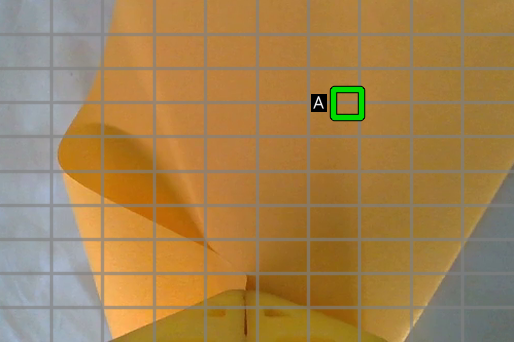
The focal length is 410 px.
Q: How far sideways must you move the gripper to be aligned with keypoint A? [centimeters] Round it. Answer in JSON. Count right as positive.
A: {"right_cm": 2}
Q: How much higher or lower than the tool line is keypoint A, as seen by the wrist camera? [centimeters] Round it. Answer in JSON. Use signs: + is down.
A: {"down_cm": -5}
